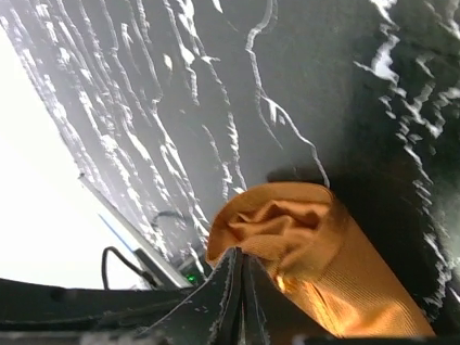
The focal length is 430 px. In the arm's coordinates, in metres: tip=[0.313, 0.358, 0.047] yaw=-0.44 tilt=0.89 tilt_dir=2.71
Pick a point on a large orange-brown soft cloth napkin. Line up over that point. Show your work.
Large orange-brown soft cloth napkin: pixel (320, 259)
Where the gripper would land: (286, 227)
Gap right in the image: about 0.021 m
Gap up in the image: about 0.009 m (as if seen from straight overhead; perspective puts the point's pixel below the landing spot)
Image right, in the arm's axes = (cos(yaw), sin(yaw)) = (cos(-0.44), sin(-0.44)) = (0.905, -0.426)
Image up, in the arm's axes = (-sin(yaw), cos(yaw)) = (0.426, 0.905)
Move = gap right * image right + gap up * image up = 0.021 * (0.905, -0.426) + 0.009 * (0.426, 0.905) = (0.023, -0.001) m
Goal = tip + move = (0.313, 0.358) + (0.023, -0.001) = (0.336, 0.357) m
Distance to move = sqrt(0.023^2 + (-0.001)^2) = 0.023 m
Lined up already (within 0.02 m)? 0.023 >= 0.02, so no
